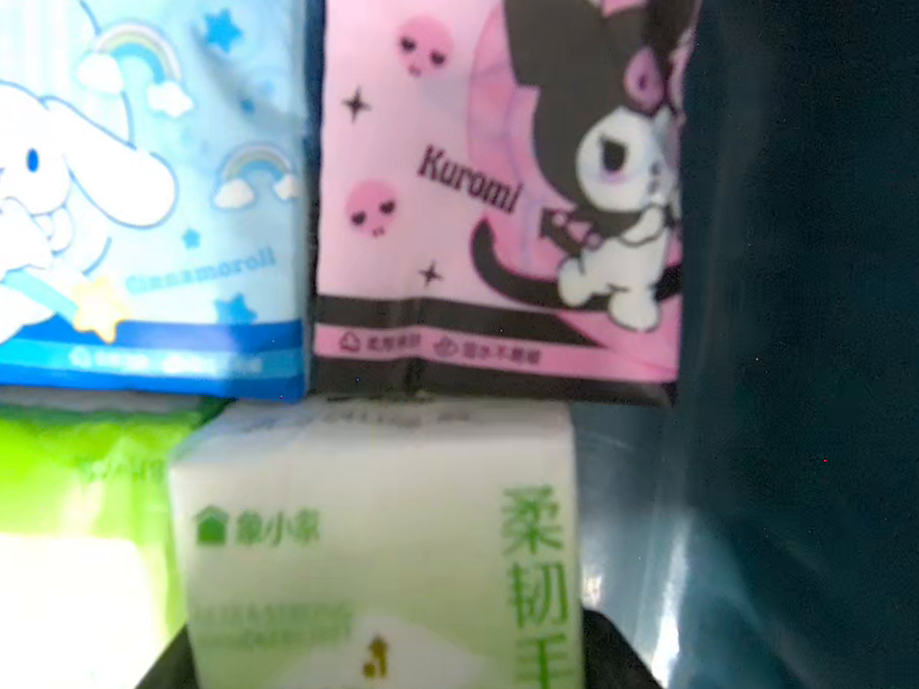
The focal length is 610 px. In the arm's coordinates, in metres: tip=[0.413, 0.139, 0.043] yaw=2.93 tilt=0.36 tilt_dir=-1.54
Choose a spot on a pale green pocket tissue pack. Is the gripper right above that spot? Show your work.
Pale green pocket tissue pack: at (377, 555)
Spot straight below the gripper: (392, 634)
Gap right in the picture ~ 0.000 m
Gap up in the picture ~ 0.025 m
Picture right, in the arm's axes = (cos(yaw), sin(yaw)) = (cos(2.93), sin(2.93)) = (-0.978, 0.210)
Picture up, in the arm's axes = (-sin(yaw), cos(yaw)) = (-0.210, -0.978)
Move = gap right * picture right + gap up * picture up = 0.000 * (-0.978, 0.210) + 0.025 * (-0.210, -0.978) = (-0.005, -0.024) m
Target = tip + move = (0.413, 0.139) + (-0.005, -0.024) = (0.408, 0.115) m
Distance to move = sqrt((-0.005)**2 + (-0.024)**2) = 0.025 m
Lined up (within 0.02 m)? 0.025 >= 0.02, so no
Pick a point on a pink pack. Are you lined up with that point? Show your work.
Pink pack: at (507, 110)
Spot straight below the gripper: (392, 634)
Gap right in the picture ~ 0.016 m
Gap up in the picture ~ 0.074 m
Picture right, in the arm's axes = (cos(yaw), sin(yaw)) = (cos(2.93), sin(2.93)) = (-0.978, 0.210)
Picture up, in the arm's axes = (-sin(yaw), cos(yaw)) = (-0.210, -0.978)
Move = gap right * picture right + gap up * picture up = 0.016 * (-0.978, 0.210) + 0.074 * (-0.210, -0.978) = (-0.031, -0.069) m
Target = tip + move = (0.413, 0.139) + (-0.031, -0.069) = (0.382, 0.070) m
Distance to move = sqrt((-0.031)**2 + (-0.069)**2) = 0.076 m
Lined up (within 0.02 m)? 0.076 >= 0.02, so no
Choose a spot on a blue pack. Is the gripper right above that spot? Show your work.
Blue pack: at (134, 110)
Spot straight below the gripper: (392, 634)
Gap right in the picture ~ -0.036 m
Gap up in the picture ~ 0.075 m
Picture right, in the arm's axes = (cos(yaw), sin(yaw)) = (cos(2.93), sin(2.93)) = (-0.978, 0.210)
Picture up, in the arm's axes = (-sin(yaw), cos(yaw)) = (-0.210, -0.978)
Move = gap right * picture right + gap up * picture up = -0.036 * (-0.978, 0.210) + 0.075 * (-0.210, -0.978) = (0.019, -0.081) m
Target = tip + move = (0.413, 0.139) + (0.019, -0.081) = (0.432, 0.058) m
Distance to move = sqrt(0.019**2 + (-0.081)**2) = 0.083 m
Lined up (within 0.02 m)? 0.083 >= 0.02, so no
